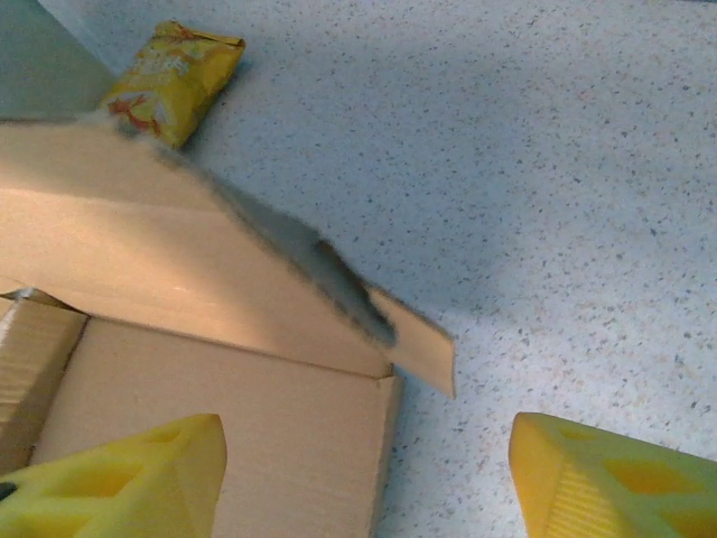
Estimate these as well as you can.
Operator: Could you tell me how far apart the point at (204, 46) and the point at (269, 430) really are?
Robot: Roughly 323 mm.
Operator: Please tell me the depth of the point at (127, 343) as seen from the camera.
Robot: Roughly 344 mm.
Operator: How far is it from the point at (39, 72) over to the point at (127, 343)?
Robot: Roughly 241 mm.
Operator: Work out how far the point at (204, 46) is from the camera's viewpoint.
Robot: Roughly 377 mm.
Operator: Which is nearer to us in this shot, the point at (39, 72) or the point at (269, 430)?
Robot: The point at (269, 430).
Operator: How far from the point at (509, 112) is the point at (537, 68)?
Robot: Roughly 43 mm.
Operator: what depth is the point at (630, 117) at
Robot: Roughly 302 mm.
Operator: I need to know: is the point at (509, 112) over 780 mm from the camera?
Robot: No.
